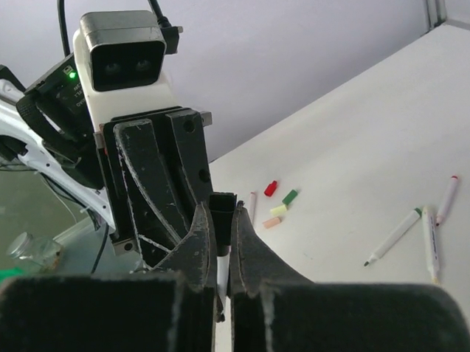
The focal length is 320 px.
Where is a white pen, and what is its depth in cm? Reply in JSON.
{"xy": [413, 215], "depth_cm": 44.6}
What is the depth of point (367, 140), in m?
0.59
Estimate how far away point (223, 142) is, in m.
0.87
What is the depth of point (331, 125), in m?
0.68
